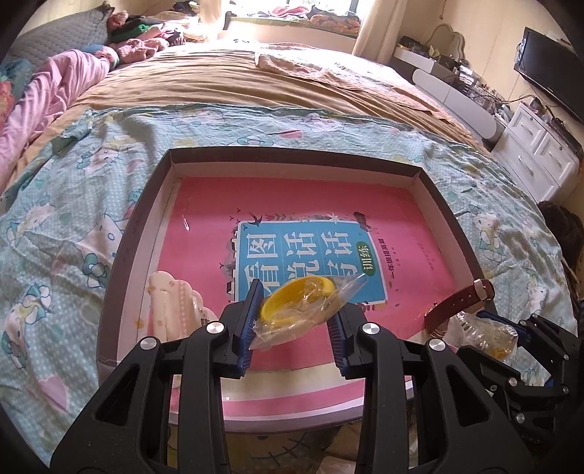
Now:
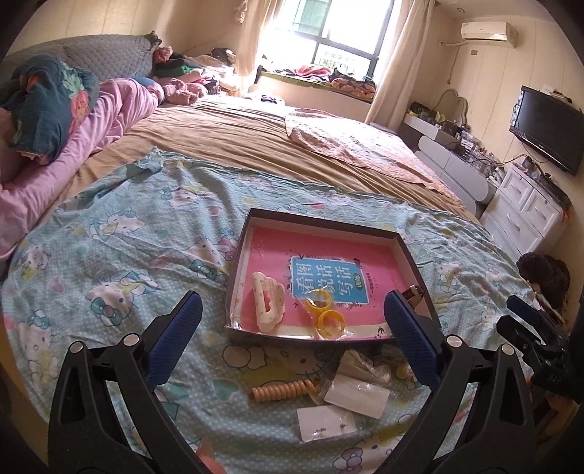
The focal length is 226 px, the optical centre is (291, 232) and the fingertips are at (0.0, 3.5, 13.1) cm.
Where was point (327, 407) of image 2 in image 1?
out of view
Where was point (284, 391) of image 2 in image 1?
out of view
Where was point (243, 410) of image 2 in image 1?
out of view
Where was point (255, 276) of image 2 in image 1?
[154, 280]
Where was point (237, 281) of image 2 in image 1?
[136, 286]
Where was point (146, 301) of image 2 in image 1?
[37, 334]
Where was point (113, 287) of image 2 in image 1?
[16, 314]
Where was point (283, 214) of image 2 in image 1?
[228, 148]
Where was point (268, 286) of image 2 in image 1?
[177, 302]
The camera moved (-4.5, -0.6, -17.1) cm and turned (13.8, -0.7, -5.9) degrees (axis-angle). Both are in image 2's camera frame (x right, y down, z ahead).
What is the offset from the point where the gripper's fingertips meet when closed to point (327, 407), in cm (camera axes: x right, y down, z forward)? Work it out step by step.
Match in image 1: out of view, so can't triangulate
Depth by eye ≈ 18.5 cm
Right of the camera ≈ 3.9 cm
Down from the camera ≈ 18.7 cm
Offset = (right, down, depth) - fingertips = (3.9, 18.7, 18.5) - (0.0, 3.5, 13.1) = (3.9, 15.2, 5.4) cm
Between the fingers? no
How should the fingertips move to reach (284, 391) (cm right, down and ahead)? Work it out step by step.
Match in image 1: out of view, so can't triangulate
Depth by eye ≈ 18.9 cm
Right of the camera ≈ -0.7 cm
Down from the camera ≈ 16.2 cm
Offset = (right, down, depth) - fingertips = (-0.7, 16.2, 18.9) - (0.0, 3.5, 13.1) = (-0.7, 12.7, 5.8) cm
Between the fingers? no
